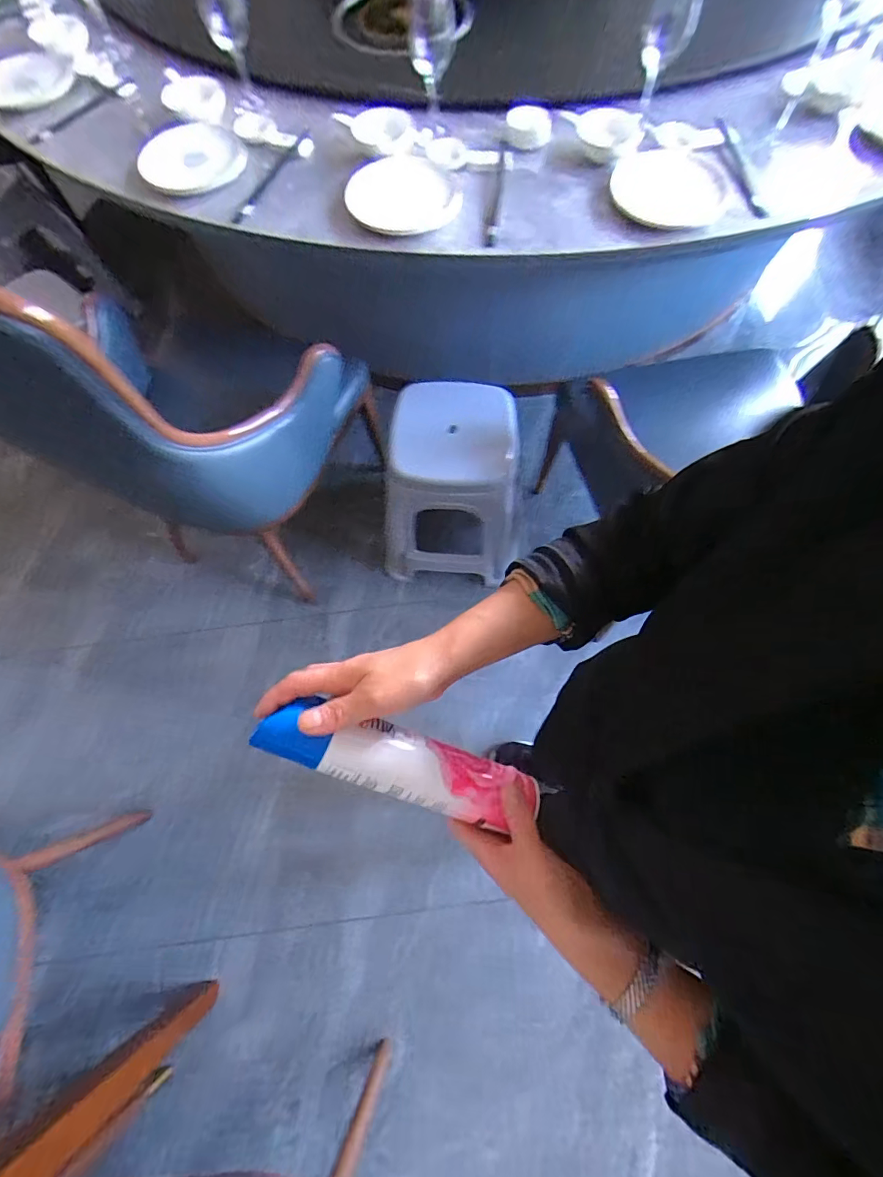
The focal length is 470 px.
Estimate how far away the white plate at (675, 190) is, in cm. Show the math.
Endpoints: (609, 191), (726, 191)
True span: about 21.7 cm
Span in the image = 726 - 609 = 117 px
Depth = focal length * true span / span in the image = 470 * 21.7 / 117 = 87.2 cm
